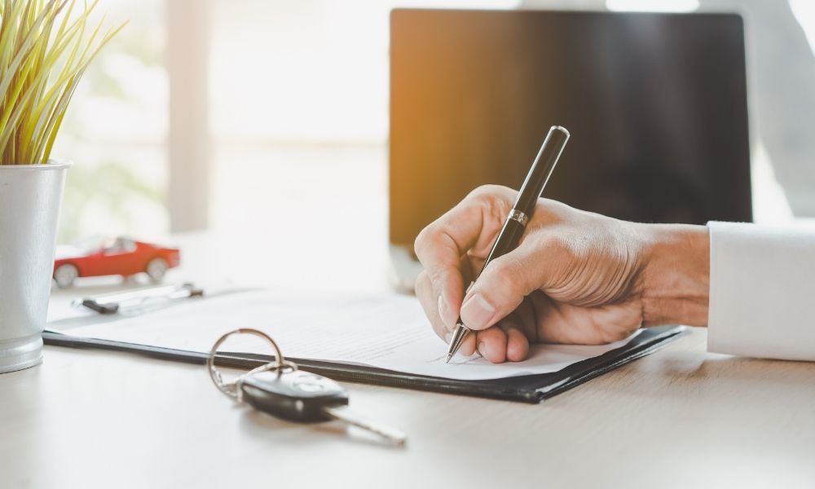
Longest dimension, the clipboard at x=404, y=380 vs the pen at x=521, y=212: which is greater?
clipboard
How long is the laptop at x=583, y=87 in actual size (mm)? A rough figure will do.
270
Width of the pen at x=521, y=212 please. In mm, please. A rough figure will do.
10
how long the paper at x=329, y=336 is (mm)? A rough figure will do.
315
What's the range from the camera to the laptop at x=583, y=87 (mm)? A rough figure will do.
973
